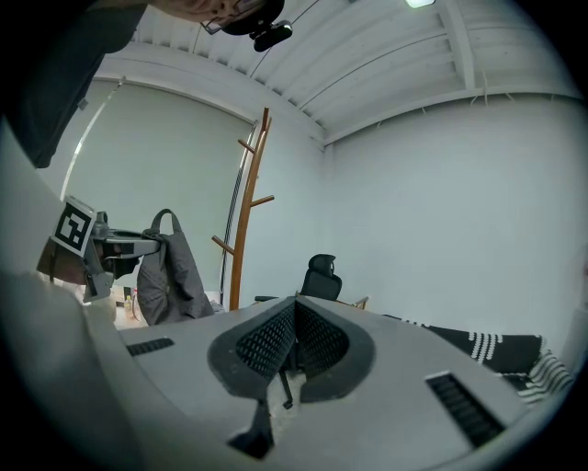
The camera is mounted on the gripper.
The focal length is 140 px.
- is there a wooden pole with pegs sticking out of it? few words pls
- Yes, near the corner
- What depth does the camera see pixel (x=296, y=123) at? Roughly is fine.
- Around 5 ft
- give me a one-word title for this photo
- Gripper
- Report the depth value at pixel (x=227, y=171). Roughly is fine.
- Around 4 ft
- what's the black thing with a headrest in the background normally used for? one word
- Sitting
